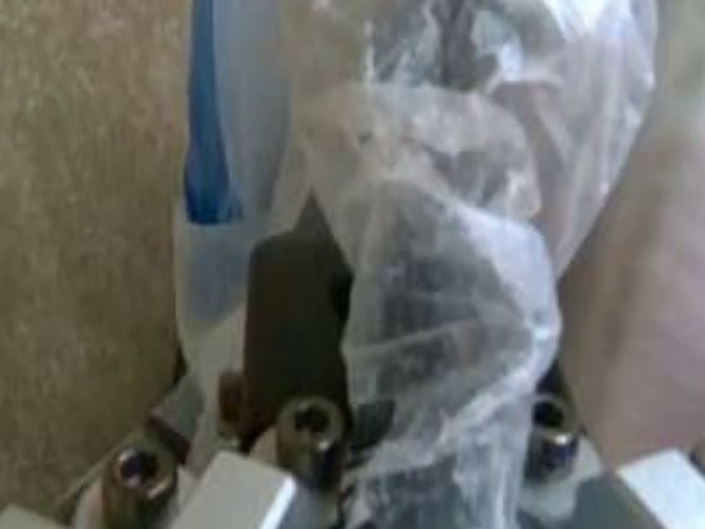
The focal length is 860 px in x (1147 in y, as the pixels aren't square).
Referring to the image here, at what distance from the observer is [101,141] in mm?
363

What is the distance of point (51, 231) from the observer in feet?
1.149

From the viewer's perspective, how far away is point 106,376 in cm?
35.1

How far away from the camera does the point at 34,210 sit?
349 millimetres

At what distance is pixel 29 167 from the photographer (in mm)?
350

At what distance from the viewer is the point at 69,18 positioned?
1.193 feet

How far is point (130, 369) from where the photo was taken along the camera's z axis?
356mm
